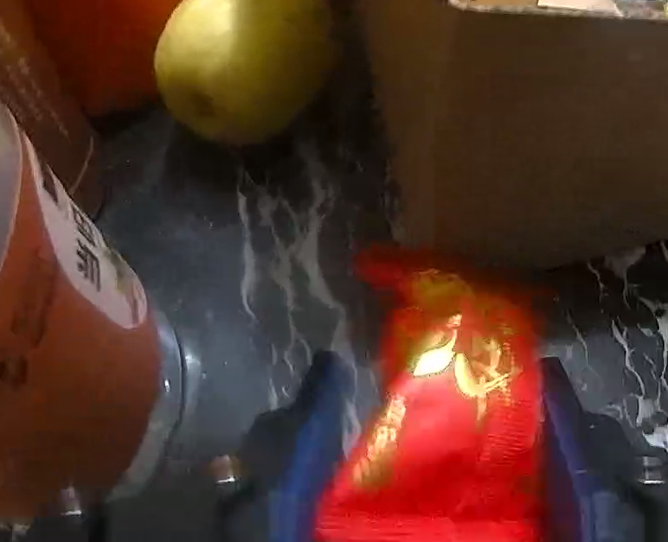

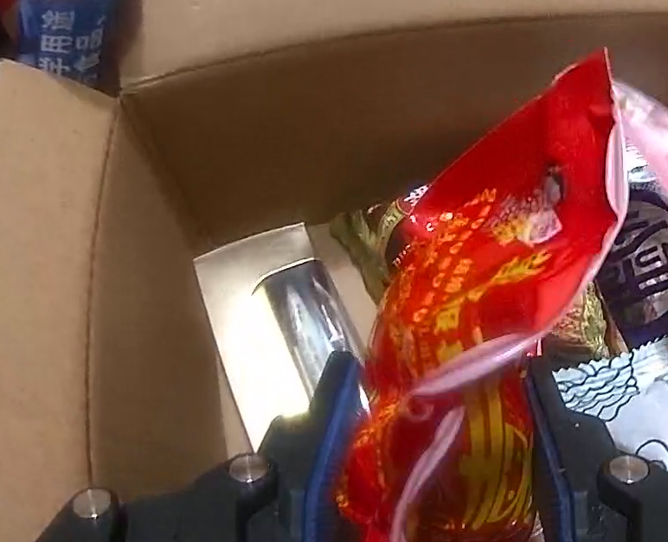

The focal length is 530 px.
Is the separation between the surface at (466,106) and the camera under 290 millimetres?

Yes

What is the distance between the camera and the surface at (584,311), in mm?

132 millimetres

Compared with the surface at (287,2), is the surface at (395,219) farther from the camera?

Yes

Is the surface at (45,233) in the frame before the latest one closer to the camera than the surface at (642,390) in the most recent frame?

Yes

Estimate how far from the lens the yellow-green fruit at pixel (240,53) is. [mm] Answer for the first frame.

130 millimetres

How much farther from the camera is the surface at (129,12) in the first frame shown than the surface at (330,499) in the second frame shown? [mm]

65 millimetres

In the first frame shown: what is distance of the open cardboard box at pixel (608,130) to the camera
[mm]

81 millimetres

